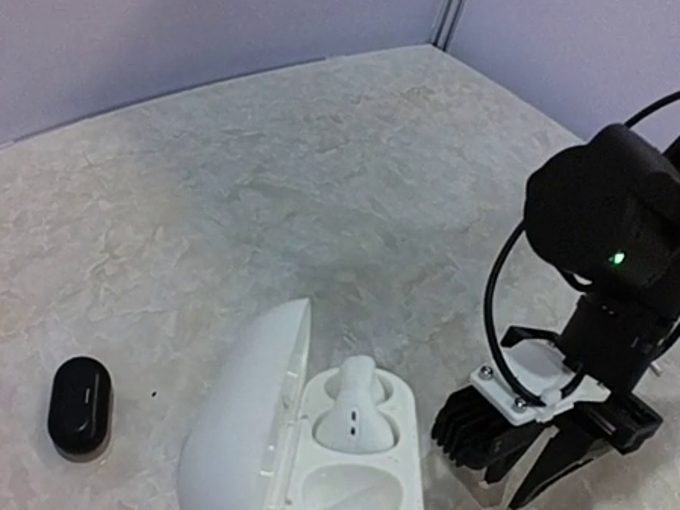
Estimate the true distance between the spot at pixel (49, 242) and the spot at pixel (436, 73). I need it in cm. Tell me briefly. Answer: Roughly 65.3 cm.
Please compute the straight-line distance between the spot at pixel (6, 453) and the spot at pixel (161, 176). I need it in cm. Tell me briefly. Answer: Around 29.7 cm, point to point.
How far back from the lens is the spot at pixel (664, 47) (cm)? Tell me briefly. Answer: Around 66.5 cm.
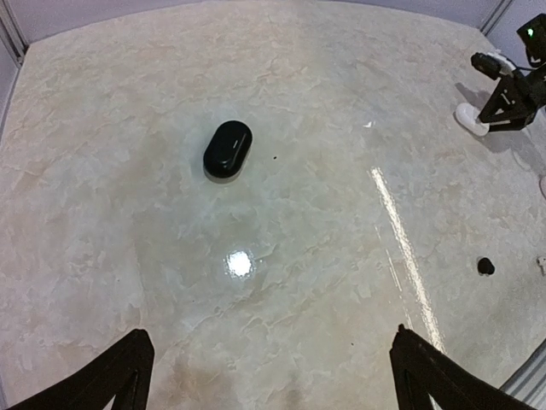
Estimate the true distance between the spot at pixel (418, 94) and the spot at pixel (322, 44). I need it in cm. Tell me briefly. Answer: Roughly 17.1 cm.
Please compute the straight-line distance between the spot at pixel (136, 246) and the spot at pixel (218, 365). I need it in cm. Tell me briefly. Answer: Around 13.2 cm, point to point.
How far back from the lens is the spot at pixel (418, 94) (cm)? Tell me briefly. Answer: Around 39.9 cm.
